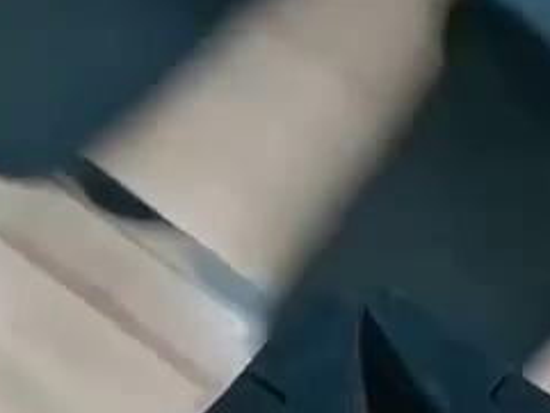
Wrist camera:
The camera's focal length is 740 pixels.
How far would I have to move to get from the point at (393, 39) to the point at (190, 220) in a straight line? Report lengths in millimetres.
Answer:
97
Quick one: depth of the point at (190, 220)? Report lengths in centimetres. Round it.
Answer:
27
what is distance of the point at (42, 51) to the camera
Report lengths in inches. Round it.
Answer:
10
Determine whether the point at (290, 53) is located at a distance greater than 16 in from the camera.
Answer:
No.
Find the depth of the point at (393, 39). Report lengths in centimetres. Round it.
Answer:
26
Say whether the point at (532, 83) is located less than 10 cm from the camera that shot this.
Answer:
No.
